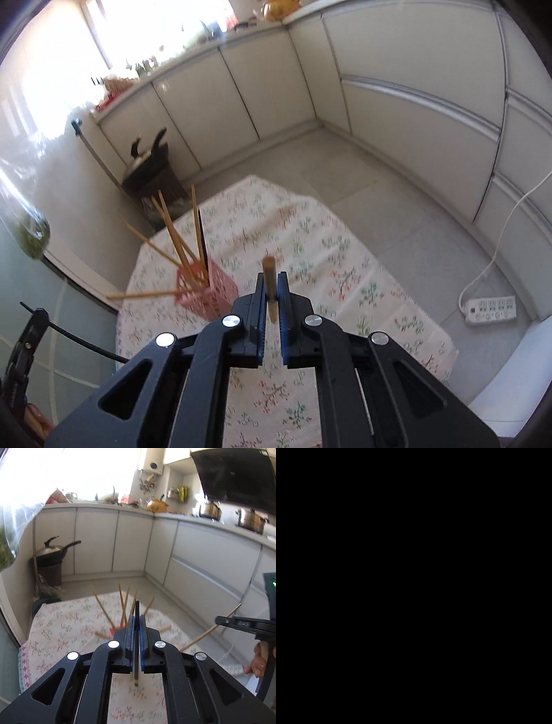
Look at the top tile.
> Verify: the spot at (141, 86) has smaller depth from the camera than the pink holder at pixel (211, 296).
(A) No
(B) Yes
(A) No
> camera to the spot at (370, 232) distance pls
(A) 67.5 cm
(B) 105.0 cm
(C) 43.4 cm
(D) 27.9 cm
(A) 67.5 cm
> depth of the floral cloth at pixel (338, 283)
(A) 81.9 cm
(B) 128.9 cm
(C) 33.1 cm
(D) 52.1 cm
(C) 33.1 cm
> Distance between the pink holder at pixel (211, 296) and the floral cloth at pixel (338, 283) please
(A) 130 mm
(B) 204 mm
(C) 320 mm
(B) 204 mm
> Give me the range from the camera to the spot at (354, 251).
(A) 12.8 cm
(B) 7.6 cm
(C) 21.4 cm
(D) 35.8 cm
(D) 35.8 cm
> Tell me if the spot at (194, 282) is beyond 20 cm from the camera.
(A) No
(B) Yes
(B) Yes
